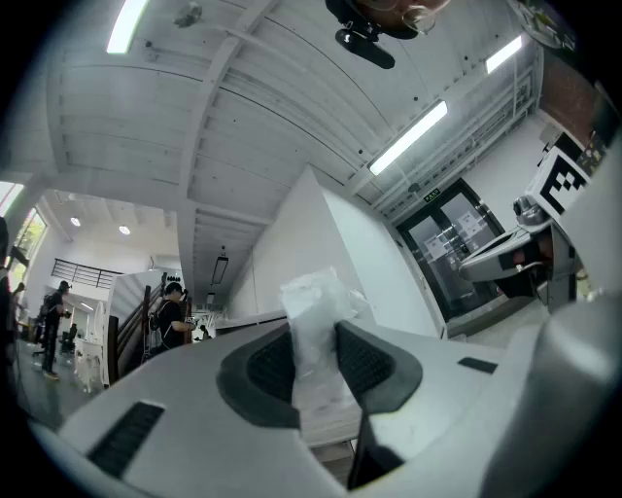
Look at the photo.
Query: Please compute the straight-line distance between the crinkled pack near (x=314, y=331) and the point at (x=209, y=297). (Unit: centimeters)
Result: 499 centimetres
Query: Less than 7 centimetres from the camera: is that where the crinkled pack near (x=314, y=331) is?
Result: no
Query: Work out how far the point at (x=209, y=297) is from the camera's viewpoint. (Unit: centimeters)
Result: 373 centimetres
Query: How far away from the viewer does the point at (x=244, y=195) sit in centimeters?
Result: 179 centimetres
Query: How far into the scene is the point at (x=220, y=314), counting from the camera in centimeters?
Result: 455 centimetres
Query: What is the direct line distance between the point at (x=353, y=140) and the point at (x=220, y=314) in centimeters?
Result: 616 centimetres
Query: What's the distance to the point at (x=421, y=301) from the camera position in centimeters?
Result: 160 centimetres
